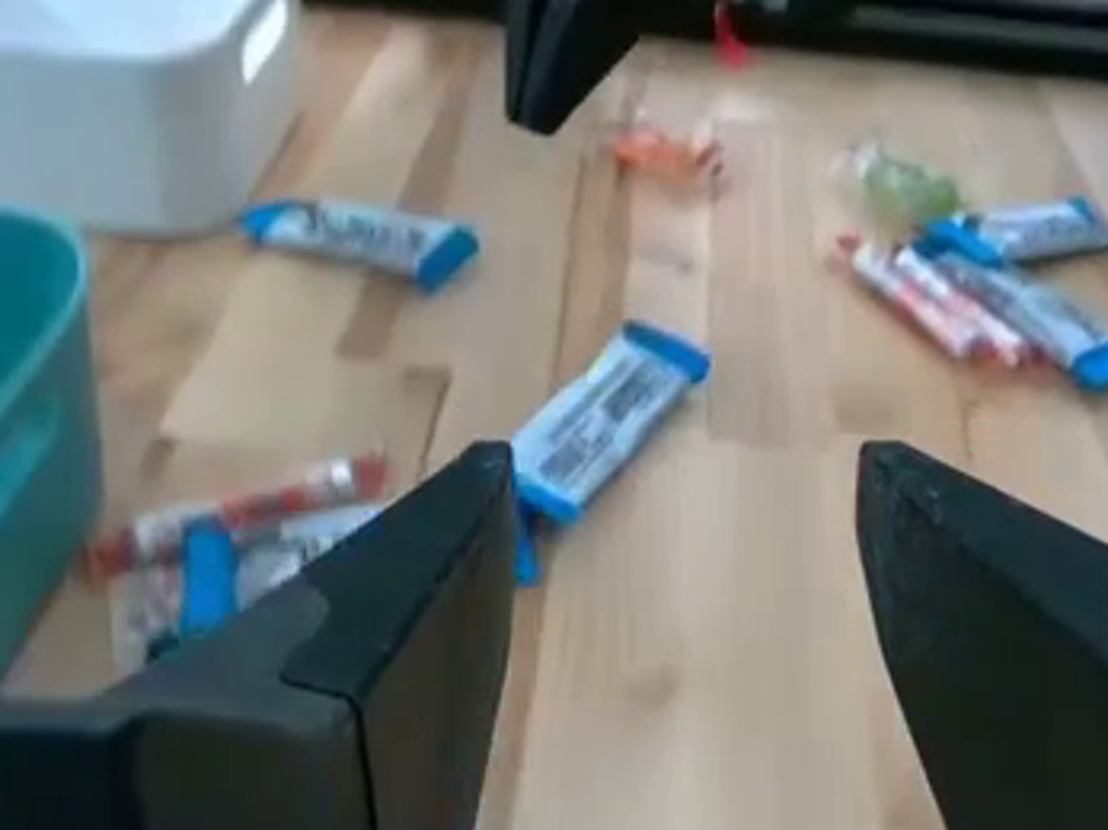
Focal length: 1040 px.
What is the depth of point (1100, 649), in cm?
6.4
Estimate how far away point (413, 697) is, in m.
0.068
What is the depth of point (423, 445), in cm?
32.9
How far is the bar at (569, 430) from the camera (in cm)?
32.6
